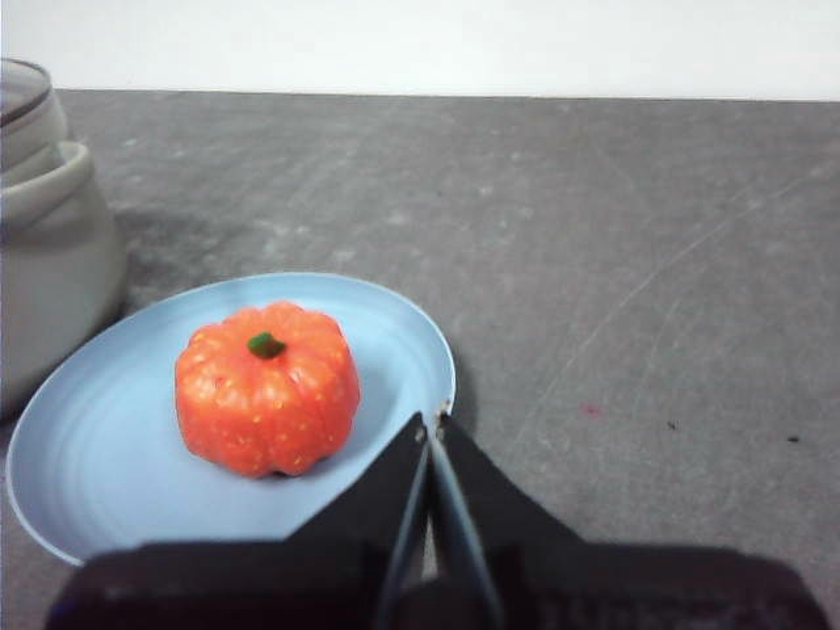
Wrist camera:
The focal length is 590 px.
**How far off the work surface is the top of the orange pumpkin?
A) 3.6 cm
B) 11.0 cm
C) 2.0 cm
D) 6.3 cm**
D

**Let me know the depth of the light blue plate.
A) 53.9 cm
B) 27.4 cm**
B

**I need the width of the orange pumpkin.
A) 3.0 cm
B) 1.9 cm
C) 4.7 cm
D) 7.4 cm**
D

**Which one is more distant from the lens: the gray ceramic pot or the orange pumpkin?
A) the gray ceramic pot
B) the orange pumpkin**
A

